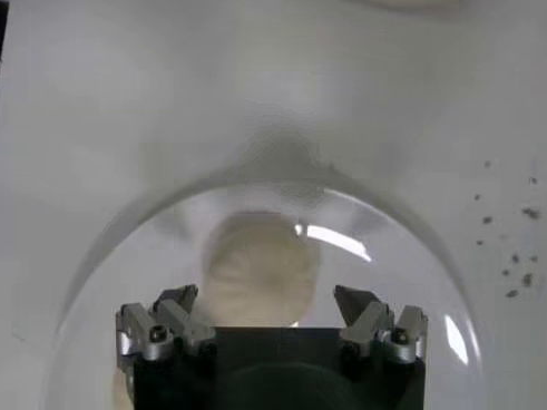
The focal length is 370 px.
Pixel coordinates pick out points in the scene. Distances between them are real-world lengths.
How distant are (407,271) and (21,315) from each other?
290 millimetres

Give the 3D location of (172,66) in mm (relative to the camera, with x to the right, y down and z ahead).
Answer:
(-80, -109, 288)

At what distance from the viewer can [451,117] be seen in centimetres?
32.3

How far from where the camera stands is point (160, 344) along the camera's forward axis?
0.140m

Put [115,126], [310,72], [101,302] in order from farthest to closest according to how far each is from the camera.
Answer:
[310,72] → [115,126] → [101,302]

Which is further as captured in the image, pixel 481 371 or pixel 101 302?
pixel 481 371

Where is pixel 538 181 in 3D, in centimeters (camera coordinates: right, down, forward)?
(22.7, -2.0, 33.1)

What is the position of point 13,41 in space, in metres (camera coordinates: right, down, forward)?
(-0.199, -0.125, 0.269)

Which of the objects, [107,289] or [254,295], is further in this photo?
[254,295]

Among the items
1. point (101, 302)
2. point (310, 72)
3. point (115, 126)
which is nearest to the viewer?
point (101, 302)

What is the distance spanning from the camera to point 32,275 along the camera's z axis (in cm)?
25.7

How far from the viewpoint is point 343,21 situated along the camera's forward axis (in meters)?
0.314

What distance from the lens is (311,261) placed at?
0.287 meters

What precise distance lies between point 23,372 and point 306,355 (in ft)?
0.738

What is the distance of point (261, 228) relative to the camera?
27.9cm

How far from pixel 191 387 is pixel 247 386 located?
0.020 metres

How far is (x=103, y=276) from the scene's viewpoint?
0.813ft

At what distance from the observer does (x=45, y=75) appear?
0.888ft

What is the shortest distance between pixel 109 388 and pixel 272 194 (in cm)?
18.2

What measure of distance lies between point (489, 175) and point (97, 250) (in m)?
0.324

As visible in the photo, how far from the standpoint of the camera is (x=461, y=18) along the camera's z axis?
0.332 meters

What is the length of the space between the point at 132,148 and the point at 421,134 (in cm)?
23.6
